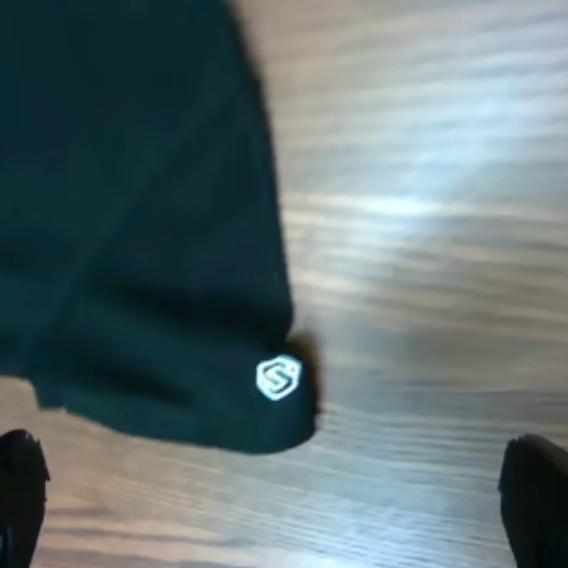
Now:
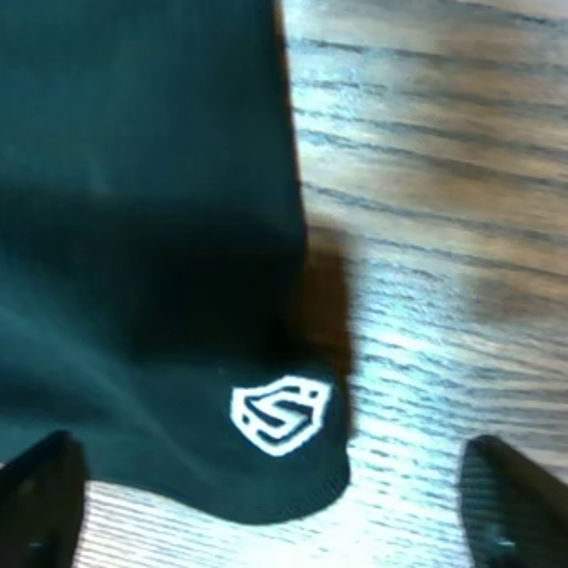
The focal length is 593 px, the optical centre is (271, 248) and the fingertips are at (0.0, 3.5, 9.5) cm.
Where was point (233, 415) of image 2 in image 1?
[256, 379]
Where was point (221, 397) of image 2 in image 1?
[249, 364]
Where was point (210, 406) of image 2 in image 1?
[243, 370]
